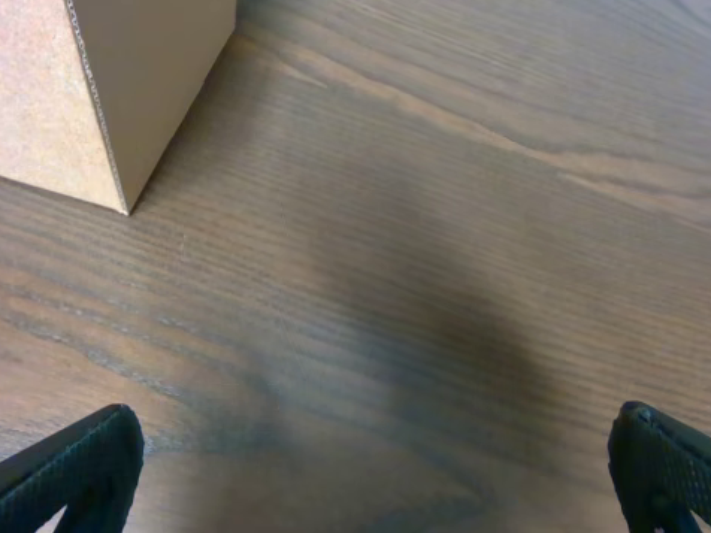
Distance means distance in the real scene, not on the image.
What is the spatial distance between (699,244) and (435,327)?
0.184 m

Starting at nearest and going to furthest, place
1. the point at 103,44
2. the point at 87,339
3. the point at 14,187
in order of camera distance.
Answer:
the point at 103,44 < the point at 87,339 < the point at 14,187

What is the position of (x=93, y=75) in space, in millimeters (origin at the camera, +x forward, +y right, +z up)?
(141, -75, 55)

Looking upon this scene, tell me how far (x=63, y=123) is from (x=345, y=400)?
0.135m

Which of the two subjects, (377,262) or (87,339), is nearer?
(87,339)

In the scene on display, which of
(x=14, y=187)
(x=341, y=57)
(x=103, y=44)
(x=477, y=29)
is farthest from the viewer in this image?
(x=477, y=29)

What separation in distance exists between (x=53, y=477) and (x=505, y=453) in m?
0.159

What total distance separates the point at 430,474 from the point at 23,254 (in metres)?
0.171

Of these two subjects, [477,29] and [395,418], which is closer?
[395,418]

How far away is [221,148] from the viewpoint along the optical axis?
8.88 inches

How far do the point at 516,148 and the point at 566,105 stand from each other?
0.215 feet

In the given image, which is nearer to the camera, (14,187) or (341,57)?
(14,187)

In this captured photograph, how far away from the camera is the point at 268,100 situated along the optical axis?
24.7cm

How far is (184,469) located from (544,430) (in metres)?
0.138

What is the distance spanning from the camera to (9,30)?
0.430 ft

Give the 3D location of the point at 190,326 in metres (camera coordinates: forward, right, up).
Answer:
(0.183, -0.061, -0.022)

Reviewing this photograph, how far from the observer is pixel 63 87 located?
0.473 feet

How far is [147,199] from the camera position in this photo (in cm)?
20.4

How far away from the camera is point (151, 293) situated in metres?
0.185

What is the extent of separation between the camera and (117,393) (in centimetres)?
16.6

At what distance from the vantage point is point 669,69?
364 millimetres

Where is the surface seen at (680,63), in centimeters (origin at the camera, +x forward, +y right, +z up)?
(37.2, 25.8, 16.1)

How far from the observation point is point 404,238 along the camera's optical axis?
0.225 metres
